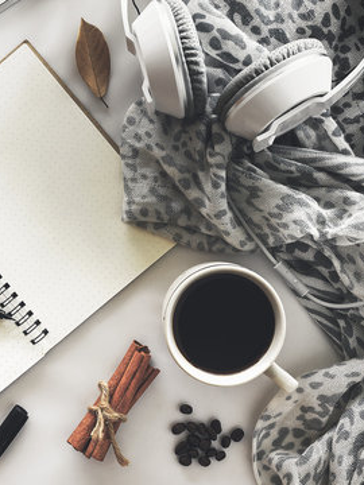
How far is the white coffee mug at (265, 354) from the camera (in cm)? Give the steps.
Endpoints: (163, 326), (286, 326)
True span: about 12.8 cm
Span in pixels = 286 - 163 = 123 px
Focal length: about 630 px
Distance from the camera = focal length * true span / span in pixels = 630 * 12.8 / 123 = 65.6 cm
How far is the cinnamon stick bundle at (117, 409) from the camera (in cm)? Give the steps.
Endpoints: (148, 347), (85, 457)
True span: about 14.4 cm
Span in pixels = sqrt((148 - 85)^2 + (457 - 347)^2) = 127 px
Distance from the camera = focal length * true span / span in pixels = 630 * 14.4 / 127 = 71.4 cm
